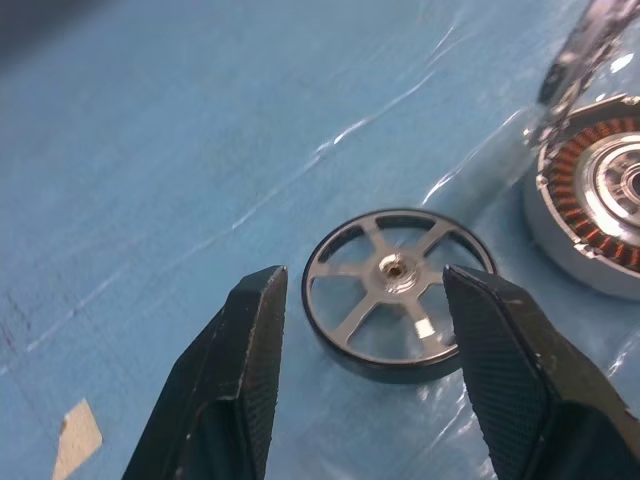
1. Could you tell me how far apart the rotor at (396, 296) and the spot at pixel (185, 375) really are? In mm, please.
122 mm
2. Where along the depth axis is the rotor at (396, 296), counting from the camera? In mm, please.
174 mm
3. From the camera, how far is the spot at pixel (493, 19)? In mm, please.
261 mm
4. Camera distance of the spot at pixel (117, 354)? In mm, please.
207 mm
